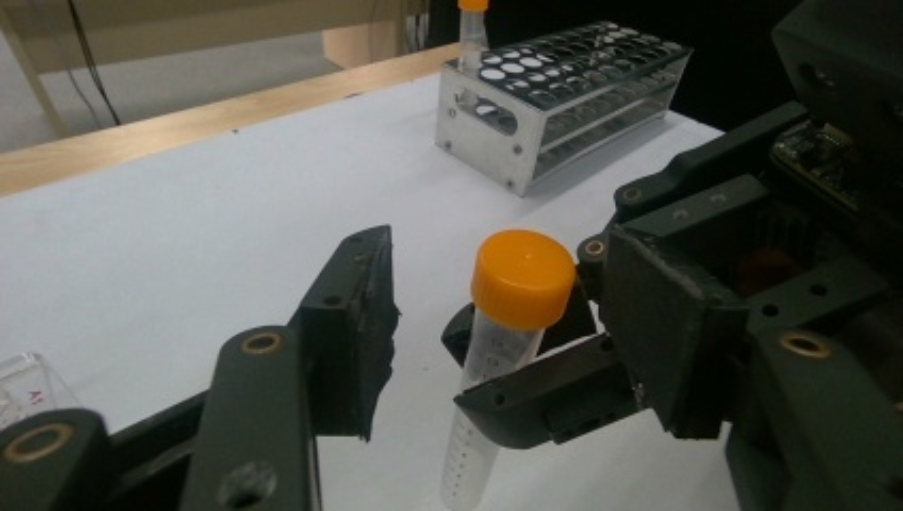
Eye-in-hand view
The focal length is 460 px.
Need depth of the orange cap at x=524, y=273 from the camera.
It's roughly 9.5 cm from the lens.
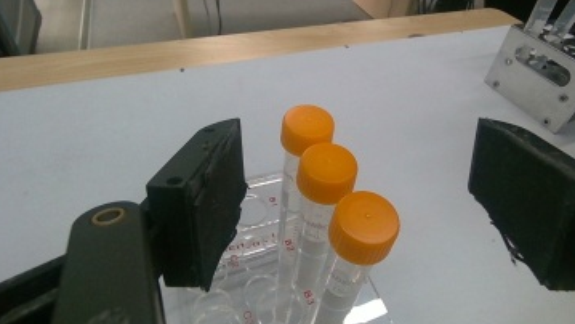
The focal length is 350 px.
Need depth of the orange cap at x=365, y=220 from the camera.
It's roughly 10.6 cm from the lens.
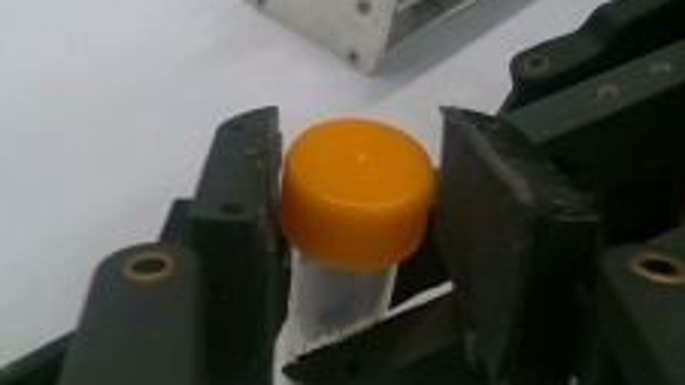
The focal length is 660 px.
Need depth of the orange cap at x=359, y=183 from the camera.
It's roughly 9.2 cm from the lens.
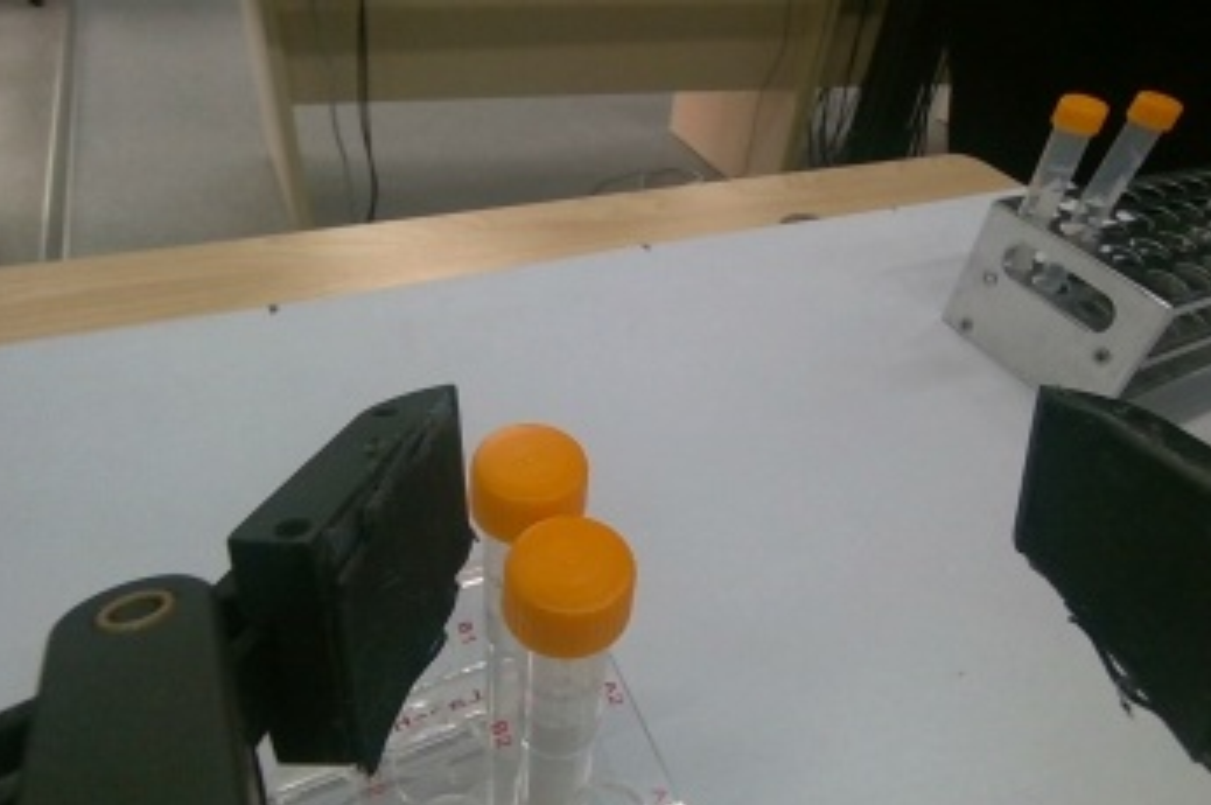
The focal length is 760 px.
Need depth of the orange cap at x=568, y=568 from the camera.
It's roughly 11.9 cm from the lens.
